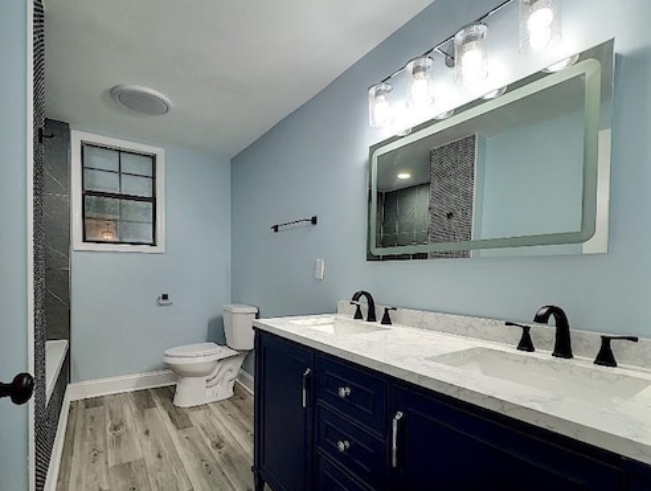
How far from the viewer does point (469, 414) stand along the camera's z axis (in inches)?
30.7

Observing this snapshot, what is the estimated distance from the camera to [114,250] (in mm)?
3087

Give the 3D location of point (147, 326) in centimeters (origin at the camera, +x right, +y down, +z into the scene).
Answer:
(-168, 77, 319)

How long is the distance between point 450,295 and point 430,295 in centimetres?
11

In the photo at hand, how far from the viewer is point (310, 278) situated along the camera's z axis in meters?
2.42

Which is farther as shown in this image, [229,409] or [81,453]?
[229,409]

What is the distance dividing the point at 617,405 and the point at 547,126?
92 cm

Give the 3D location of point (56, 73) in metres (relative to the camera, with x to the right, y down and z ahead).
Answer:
(-1.68, -1.06, 2.22)

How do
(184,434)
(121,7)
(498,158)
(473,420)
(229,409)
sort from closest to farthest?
(473,420) → (498,158) → (121,7) → (184,434) → (229,409)

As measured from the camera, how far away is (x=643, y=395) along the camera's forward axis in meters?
0.79

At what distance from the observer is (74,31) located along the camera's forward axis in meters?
1.84

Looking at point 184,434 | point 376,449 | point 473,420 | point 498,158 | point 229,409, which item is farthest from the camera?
point 229,409

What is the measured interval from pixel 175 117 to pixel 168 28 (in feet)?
3.45

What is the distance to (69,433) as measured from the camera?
2.22m

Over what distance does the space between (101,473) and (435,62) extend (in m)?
2.70

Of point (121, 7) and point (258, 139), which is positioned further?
point (258, 139)

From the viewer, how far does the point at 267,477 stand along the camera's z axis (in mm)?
1562

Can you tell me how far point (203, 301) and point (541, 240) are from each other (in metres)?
3.08

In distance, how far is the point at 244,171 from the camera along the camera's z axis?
11.4 ft

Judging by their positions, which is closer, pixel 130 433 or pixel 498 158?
pixel 498 158

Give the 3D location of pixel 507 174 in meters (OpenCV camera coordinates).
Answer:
(0.68, -0.26, 1.35)

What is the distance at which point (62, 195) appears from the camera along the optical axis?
2911 mm

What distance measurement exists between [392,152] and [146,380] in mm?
2968
